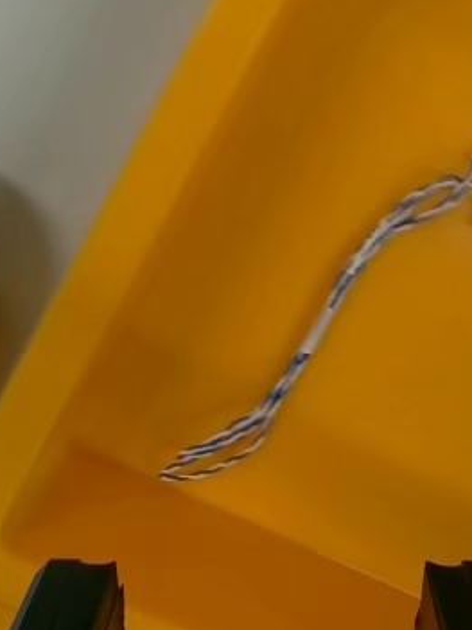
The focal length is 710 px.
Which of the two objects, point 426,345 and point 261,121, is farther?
point 426,345

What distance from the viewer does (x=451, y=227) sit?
25.5cm

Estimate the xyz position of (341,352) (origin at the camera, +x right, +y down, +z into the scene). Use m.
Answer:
(0.040, 0.014, 0.269)

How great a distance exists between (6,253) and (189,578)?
128mm

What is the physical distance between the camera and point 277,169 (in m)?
0.248

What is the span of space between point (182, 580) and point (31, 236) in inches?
5.06

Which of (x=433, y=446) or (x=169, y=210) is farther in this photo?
(x=433, y=446)

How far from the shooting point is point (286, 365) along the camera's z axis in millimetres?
270

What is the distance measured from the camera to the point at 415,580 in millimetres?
299

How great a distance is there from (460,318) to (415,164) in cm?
6.2

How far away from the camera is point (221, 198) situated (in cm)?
25.0

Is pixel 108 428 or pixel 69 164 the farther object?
pixel 108 428

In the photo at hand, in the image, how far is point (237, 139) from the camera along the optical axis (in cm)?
24.4

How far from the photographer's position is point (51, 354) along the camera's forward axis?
0.196 metres

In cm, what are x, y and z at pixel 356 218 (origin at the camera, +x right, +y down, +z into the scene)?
(4.4, -3.5, 25.3)

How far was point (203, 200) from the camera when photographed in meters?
0.250

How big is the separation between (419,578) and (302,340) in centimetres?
11.6

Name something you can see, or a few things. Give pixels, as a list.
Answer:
- twisted cable (318, 332)
